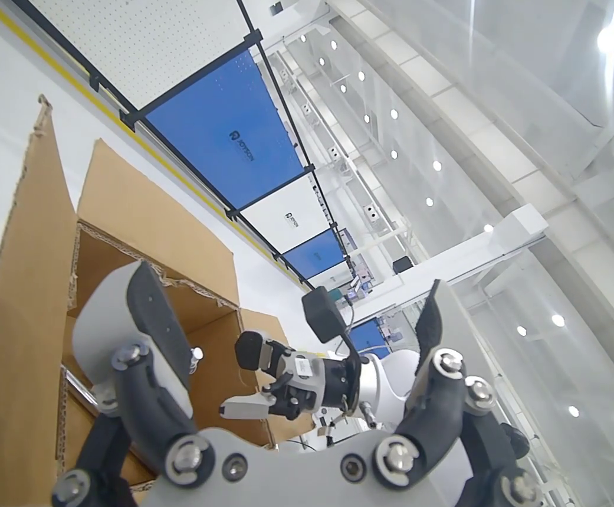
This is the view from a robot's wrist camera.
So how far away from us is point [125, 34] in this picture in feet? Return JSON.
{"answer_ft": 5.6}
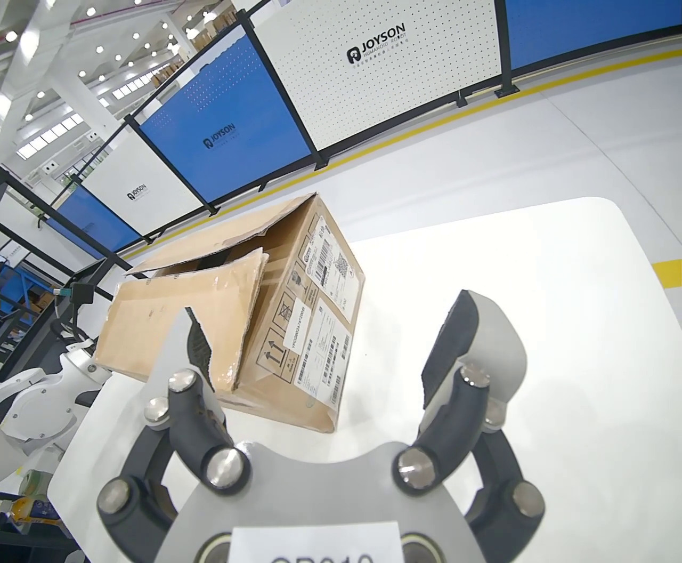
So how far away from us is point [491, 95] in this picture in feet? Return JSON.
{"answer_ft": 5.8}
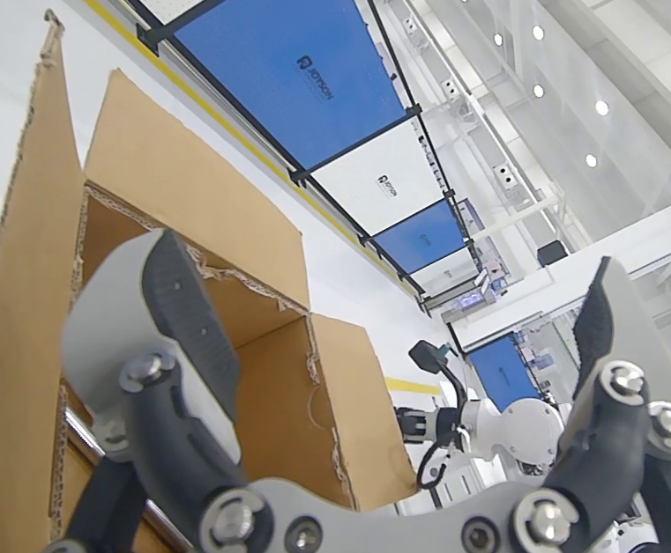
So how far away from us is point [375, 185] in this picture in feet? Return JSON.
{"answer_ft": 12.7}
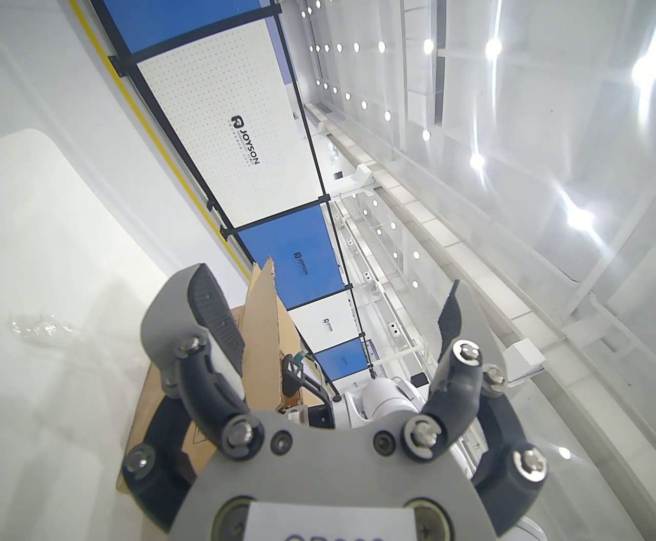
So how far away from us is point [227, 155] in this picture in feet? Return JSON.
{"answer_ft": 6.9}
